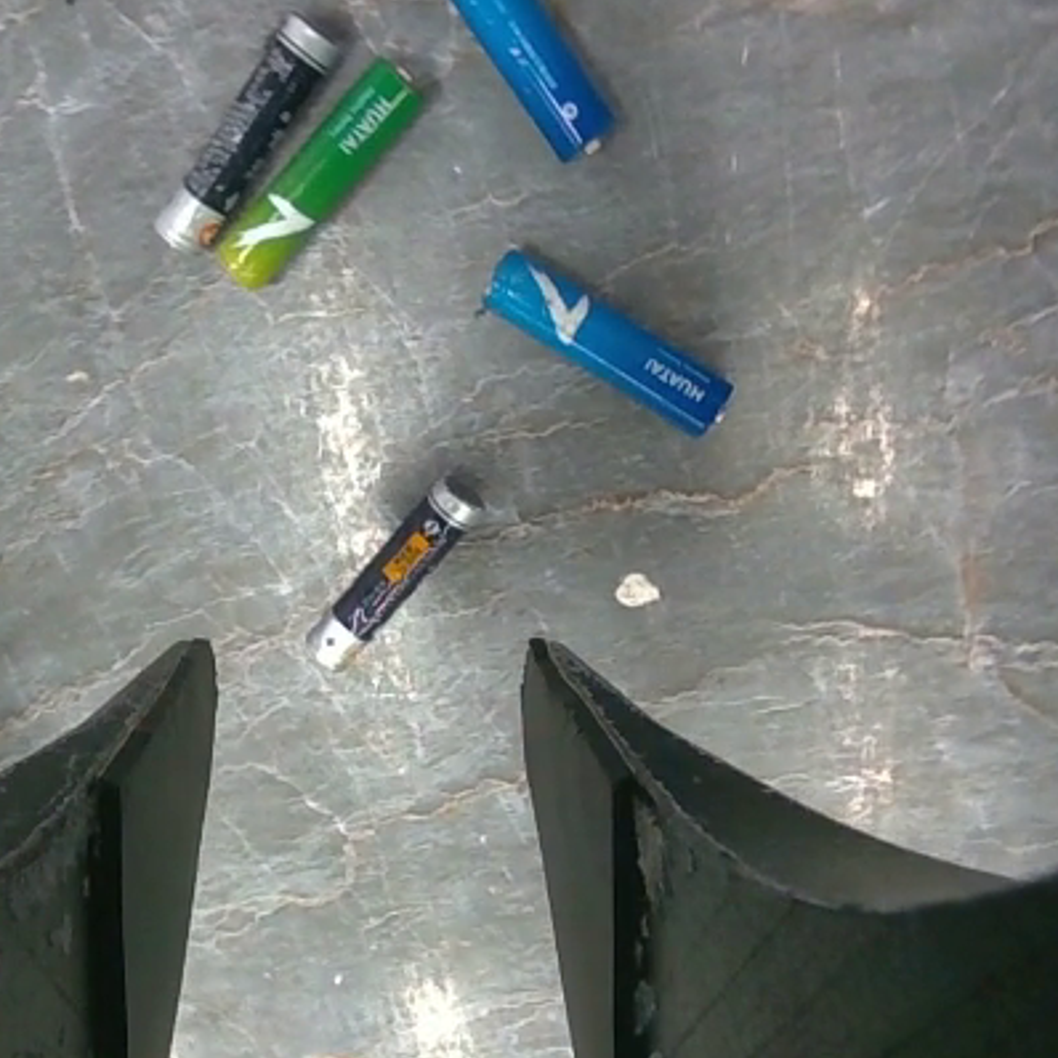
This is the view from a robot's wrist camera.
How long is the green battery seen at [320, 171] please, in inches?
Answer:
1.7 in
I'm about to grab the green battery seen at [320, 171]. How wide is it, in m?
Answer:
0.011 m
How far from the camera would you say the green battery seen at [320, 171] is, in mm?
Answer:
168 mm
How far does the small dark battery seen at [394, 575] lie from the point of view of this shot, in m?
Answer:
0.185 m
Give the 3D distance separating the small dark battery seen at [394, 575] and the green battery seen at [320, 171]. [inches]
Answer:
2.7 in
